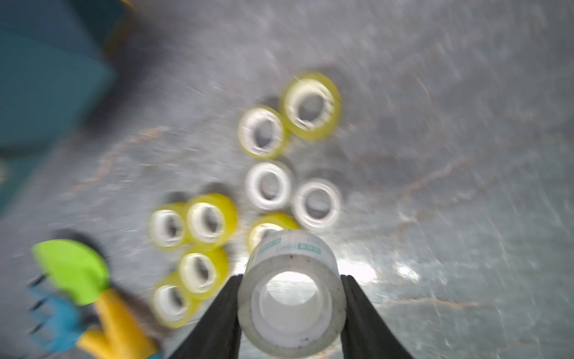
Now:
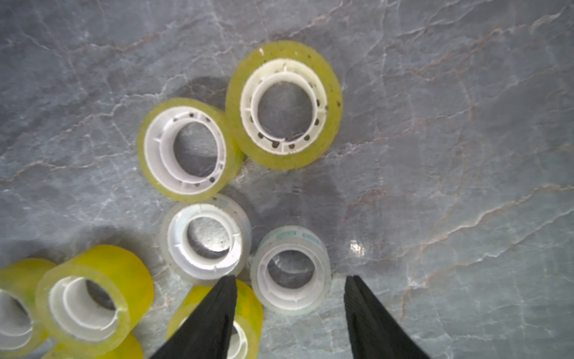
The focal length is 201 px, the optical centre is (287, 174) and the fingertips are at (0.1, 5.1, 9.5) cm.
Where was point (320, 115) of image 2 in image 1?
[329, 108]
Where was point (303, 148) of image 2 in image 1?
[320, 125]
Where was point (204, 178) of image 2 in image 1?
[269, 148]
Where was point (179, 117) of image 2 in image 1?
[257, 116]
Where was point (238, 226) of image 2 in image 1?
[286, 177]
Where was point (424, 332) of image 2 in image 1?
[419, 258]
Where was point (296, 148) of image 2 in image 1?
[316, 126]
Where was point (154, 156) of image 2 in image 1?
[244, 136]
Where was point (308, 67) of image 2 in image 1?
[321, 83]
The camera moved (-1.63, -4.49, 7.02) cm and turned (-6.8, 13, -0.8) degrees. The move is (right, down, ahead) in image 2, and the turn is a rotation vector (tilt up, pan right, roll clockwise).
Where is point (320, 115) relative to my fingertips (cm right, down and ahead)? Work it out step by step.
In image 1: (329, 108)
Lens distortion: small
Without the rotation = (329, 108) rotated by (6.8, -13, 0.8) degrees = (285, 82)
Shift in x = 285 − 320 = -35 px
Pixels from centre = 285 − 287 = -2 px
Depth = (focal length × move right − pixels from centre × move ahead) ÷ shift = (201 × (-1.63) − (-2) × 7.02) ÷ (-35) = (-327.63 − (-14.04)) ÷ (-35) = -313.59 ÷ (-35) = 9.0 cm
Right of the camera = (x − centre x) × depth ÷ focal length = (320 − 287) × 9.0 ÷ 201 = 1.5 cm
Down from the camera = (y − centre y) × depth ÷ focal length = (115 − 174) × 9.0 ÷ 201 = -2.6 cm
Offset = (right, down, depth) − fingertips = (1.5, -2.6, 9.0) − (0.1, 5.1, 9.5) = (1.4, -7.7, -0.5) cm
Between the fingers? no
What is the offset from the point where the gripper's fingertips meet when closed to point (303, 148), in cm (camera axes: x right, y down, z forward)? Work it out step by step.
In image 1: (320, 125)
Lens distortion: small
Without the rotation = (320, 125) rotated by (6.8, -13, 0.8) degrees = (275, 100)
Shift in y = 100 − 148 = -48 px
Pixels from centre = 100 − 174 = -74 px
Depth = (focal length × move down − pixels from centre × move ahead) ÷ shift = (201 × (-4.49) − (-74) × 7.02) ÷ (-48) = (-902.49 − (-519.48)) ÷ (-48) = -383.01 ÷ (-48) = 8.0 cm
Right of the camera = (x − centre x) × depth ÷ focal length = (303 − 287) × 8.0 ÷ 201 = 0.6 cm
Down from the camera = (y − centre y) × depth ÷ focal length = (148 − 174) × 8.0 ÷ 201 = -1.0 cm
Offset = (right, down, depth) − fingertips = (0.6, -1.0, 8.0) − (0.1, 5.1, 9.5) = (0.5, -6.1, -1.5) cm
Between the fingers? no
